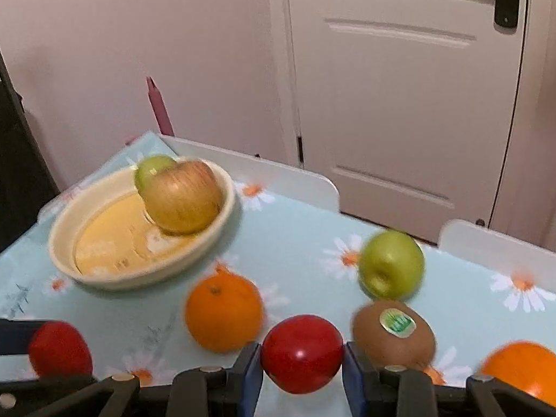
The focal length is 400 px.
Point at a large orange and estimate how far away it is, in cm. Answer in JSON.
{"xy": [223, 311], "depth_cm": 26.6}
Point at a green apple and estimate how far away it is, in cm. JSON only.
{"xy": [391, 263], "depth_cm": 28.2}
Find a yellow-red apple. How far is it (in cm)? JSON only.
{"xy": [182, 198], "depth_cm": 34.4}
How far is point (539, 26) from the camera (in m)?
0.768
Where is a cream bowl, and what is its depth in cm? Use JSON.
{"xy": [79, 227], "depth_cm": 39.9}
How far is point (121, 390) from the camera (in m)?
0.083
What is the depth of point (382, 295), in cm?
29.6
